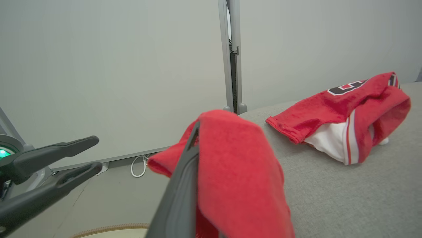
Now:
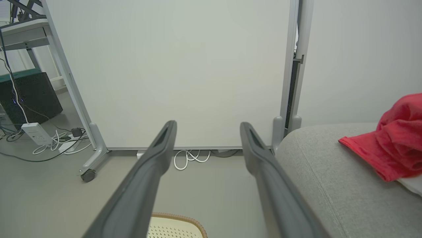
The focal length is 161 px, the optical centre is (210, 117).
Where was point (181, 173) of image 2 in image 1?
[138, 180]
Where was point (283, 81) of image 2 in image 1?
[224, 72]
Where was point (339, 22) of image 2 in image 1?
[263, 13]
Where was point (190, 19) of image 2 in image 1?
[119, 17]
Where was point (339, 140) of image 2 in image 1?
[266, 121]
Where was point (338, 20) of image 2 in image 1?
[263, 11]
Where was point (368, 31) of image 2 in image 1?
[290, 19]
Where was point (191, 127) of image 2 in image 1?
[142, 130]
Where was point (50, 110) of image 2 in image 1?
out of view
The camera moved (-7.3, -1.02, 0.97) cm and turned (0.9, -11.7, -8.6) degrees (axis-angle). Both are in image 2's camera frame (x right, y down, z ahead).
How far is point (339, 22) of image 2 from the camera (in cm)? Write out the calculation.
Same point in image 1: (263, 13)
Lens distortion: too large to triangulate
Depth ≈ 54.4 cm
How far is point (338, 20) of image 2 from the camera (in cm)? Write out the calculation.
Same point in image 1: (263, 11)
Lens distortion: too large to triangulate
Depth ≈ 54.1 cm
